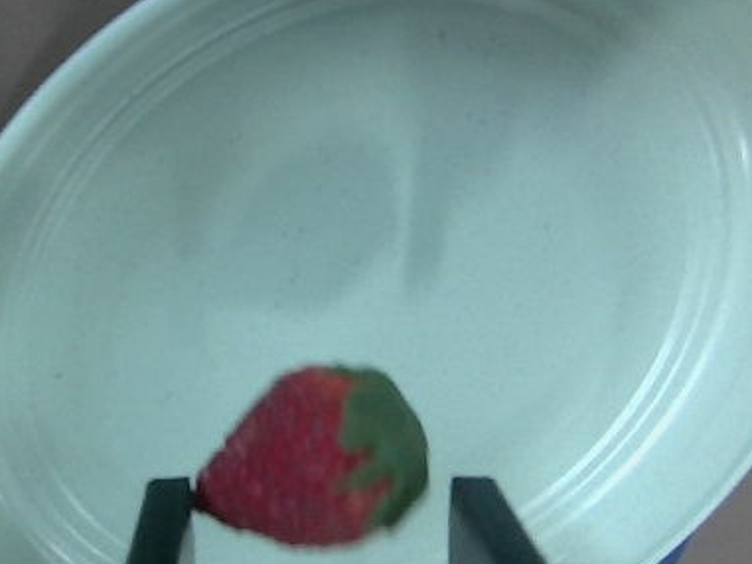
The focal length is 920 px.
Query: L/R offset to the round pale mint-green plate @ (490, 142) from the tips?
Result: The lateral shift required before the jaws line up with the round pale mint-green plate is 3.4 cm right.
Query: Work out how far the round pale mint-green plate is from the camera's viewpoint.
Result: Looking through the camera, the round pale mint-green plate is about 18.4 cm away.
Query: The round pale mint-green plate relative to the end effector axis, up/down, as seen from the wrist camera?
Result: In the end effector frame, the vertical misalignment between the approach axis and the round pale mint-green plate is 6.4 cm up.
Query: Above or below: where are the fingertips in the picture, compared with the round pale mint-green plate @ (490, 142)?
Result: The fingertips appear below the round pale mint-green plate @ (490, 142) in the picture.
